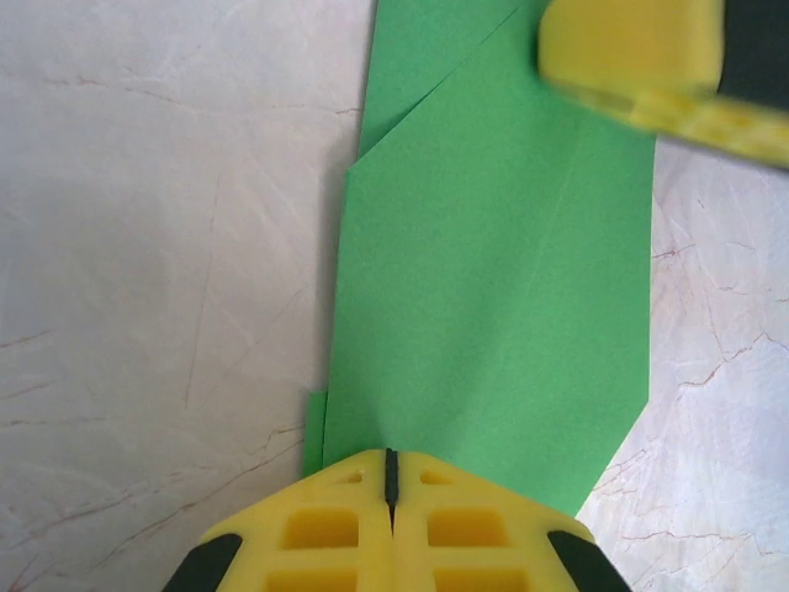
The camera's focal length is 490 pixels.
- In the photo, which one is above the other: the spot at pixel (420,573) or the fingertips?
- the fingertips
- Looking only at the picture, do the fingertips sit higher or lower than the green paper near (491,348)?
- lower
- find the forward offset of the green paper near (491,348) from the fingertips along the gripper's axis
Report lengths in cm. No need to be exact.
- ~2 centimeters
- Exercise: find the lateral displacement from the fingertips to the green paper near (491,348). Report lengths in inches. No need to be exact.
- 1 inch right
